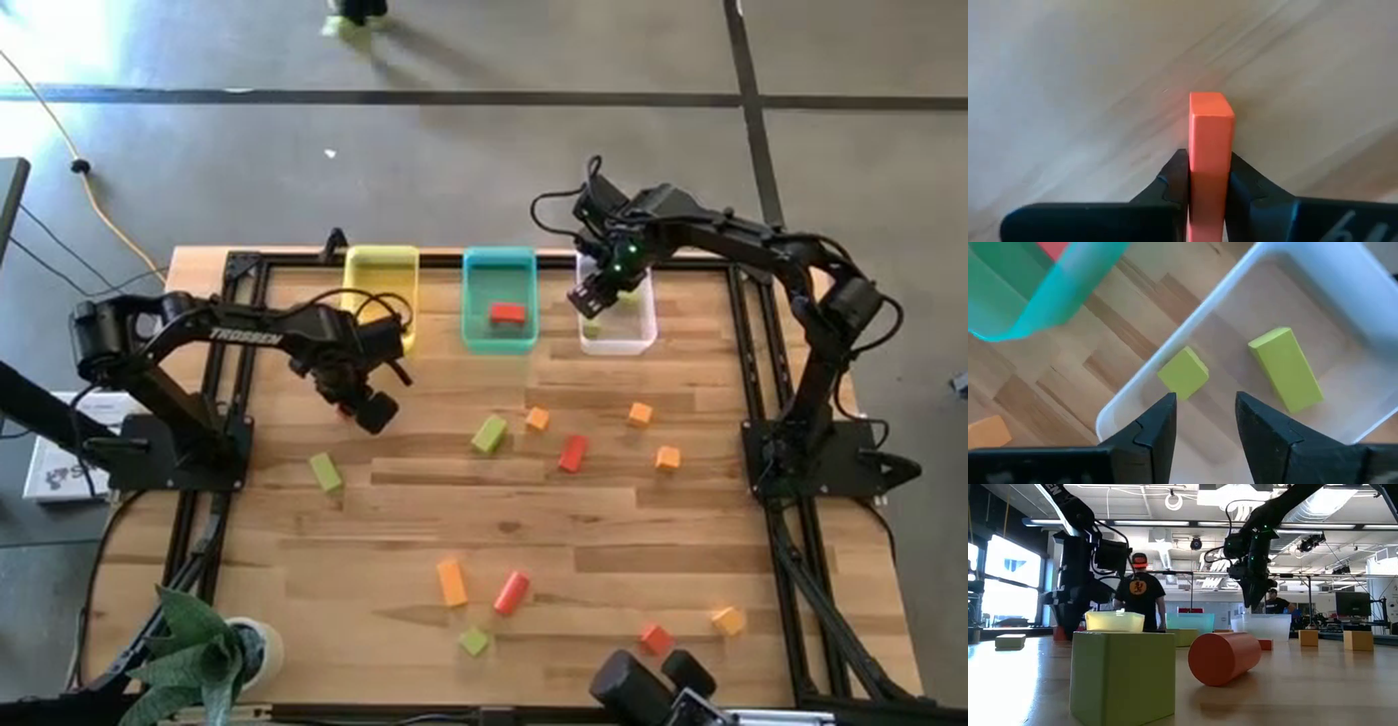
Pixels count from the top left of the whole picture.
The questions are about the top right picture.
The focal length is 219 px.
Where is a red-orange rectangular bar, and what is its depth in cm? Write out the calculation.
Location: (1209, 145)
Edges: (1189, 166), (1230, 167)
Span in pixels = sqrt((1230 - 1189)^2 + (167 - 166)^2) = 41 px
Actual span: about 1.5 cm
Distance = focal length * actual span / span in pixels = 219 * 1.5 / 41 = 8.0 cm
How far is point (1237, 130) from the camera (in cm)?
10.8
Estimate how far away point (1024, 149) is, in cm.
11.1
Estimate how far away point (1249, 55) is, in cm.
9.5
